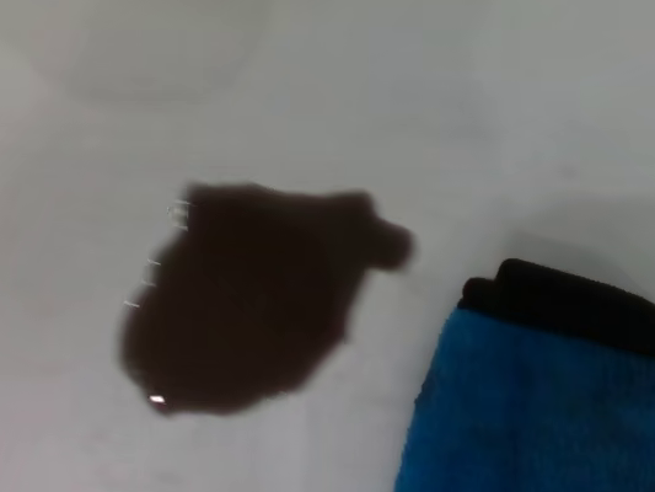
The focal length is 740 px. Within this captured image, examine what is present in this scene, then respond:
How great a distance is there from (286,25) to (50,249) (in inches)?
3.53

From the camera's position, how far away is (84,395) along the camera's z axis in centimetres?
19.9

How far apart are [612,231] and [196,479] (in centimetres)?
13.0

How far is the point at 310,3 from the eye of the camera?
213 millimetres

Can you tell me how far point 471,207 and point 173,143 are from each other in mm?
85

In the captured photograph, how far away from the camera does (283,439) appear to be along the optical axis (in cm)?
19.2

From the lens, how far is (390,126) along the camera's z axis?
21.0 centimetres

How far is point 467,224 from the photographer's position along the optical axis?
20.7 centimetres

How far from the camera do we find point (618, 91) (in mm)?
213

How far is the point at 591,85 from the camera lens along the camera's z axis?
0.21 metres

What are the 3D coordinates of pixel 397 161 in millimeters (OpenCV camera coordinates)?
(20, -24, 209)

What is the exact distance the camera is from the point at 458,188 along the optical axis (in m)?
0.21

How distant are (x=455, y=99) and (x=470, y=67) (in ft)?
0.04

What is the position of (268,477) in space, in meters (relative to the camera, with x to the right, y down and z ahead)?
(-0.015, 0.059, 0.191)
